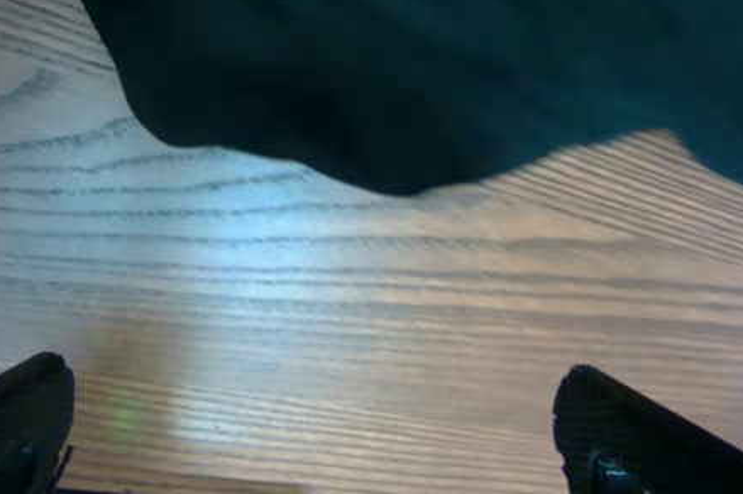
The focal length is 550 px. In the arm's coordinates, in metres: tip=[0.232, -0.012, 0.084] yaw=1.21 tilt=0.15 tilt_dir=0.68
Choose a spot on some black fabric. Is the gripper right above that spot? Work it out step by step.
Black fabric: at (401, 36)
Spot straight below the gripper: (278, 152)
Offset right in the image: about 0.036 m
Offset up in the image: about 0.036 m
Image right, in the arm's axes = (cos(yaw), sin(yaw)) = (cos(1.21), sin(1.21)) = (0.353, 0.936)
Image up, in the arm's axes = (-sin(yaw), cos(yaw)) = (-0.936, 0.353)
Move = offset right * image right + offset up * image up = 0.036 * (0.353, 0.936) + 0.036 * (-0.936, 0.353) = (-0.021, 0.046) m
Target = tip + move = (0.232, -0.012) + (-0.021, 0.046) = (0.211, 0.034) m
Distance to move = sqrt((-0.021)^2 + 0.046^2) = 0.051 m
Lined up (within 0.02 m)? 0.051 >= 0.02, so no
